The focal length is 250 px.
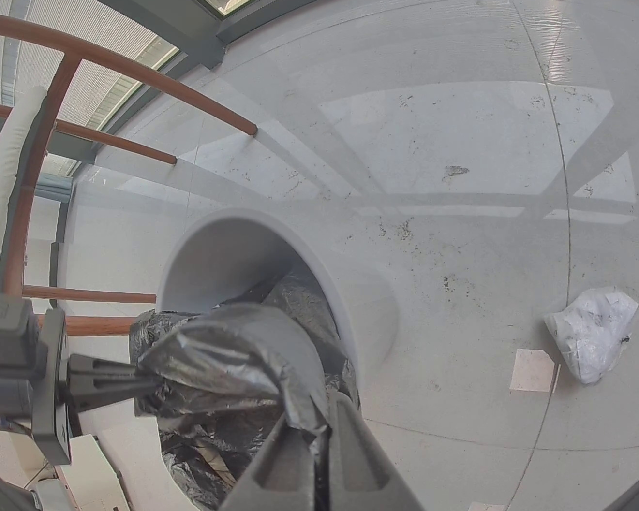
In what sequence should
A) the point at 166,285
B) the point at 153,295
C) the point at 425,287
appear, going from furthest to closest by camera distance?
the point at 153,295 → the point at 425,287 → the point at 166,285

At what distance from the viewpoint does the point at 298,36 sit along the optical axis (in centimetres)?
50.2

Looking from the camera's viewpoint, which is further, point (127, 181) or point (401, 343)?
point (127, 181)

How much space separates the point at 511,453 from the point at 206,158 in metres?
0.87

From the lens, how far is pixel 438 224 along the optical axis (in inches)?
13.12

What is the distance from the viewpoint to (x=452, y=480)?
272 mm

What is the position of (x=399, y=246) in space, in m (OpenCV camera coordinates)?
(0.118, -0.014, 0.358)

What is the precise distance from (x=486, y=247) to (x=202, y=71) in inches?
37.62

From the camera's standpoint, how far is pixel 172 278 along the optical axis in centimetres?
23.6

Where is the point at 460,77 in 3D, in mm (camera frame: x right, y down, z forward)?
(229, -296, 325)

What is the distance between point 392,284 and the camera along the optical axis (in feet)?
1.18

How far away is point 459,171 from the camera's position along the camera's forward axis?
0.32m

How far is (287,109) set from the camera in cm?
49.0

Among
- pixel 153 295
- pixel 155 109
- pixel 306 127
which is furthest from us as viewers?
pixel 155 109

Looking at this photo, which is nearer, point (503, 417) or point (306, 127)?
point (503, 417)

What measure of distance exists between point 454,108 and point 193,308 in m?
0.46

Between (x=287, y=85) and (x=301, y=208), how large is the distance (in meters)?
0.30

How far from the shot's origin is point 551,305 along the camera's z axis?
24.8 cm

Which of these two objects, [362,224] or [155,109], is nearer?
[362,224]

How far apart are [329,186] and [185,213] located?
0.43m

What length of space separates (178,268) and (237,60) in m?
0.70

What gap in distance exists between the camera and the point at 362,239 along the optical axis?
38.8 centimetres

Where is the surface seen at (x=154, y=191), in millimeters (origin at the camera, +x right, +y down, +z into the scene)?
(-559, -220, 744)
